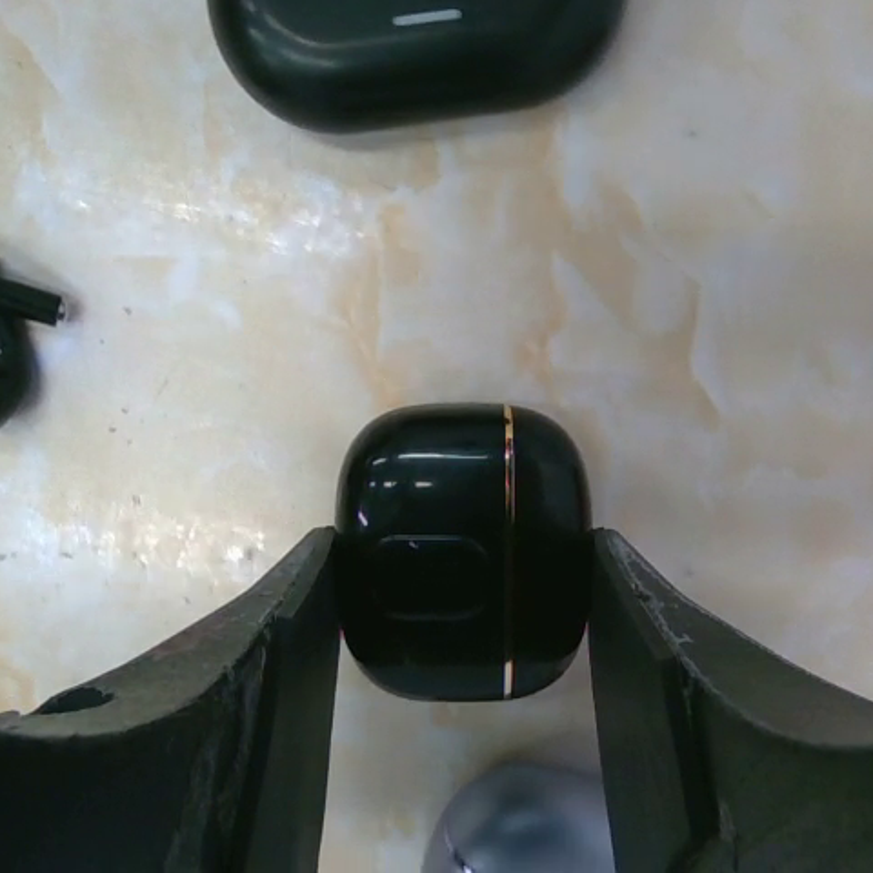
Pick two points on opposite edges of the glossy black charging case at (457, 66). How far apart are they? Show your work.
Actual size ≈ 5.8 cm
Endpoints: (230, 66), (592, 66)
Apparent size = 592 - 230 = 362 px
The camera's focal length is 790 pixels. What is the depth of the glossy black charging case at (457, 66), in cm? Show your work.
Depth = focal length · actual size / apparent size = 790 · 5.8 / 362 = 12.7 cm
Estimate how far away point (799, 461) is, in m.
0.159
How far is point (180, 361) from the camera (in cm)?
14.8
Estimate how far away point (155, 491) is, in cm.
15.2
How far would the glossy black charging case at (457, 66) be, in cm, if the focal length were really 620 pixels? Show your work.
Depth = focal length · actual size / apparent size = 620 · 5.8 / 362 = 9.9 cm
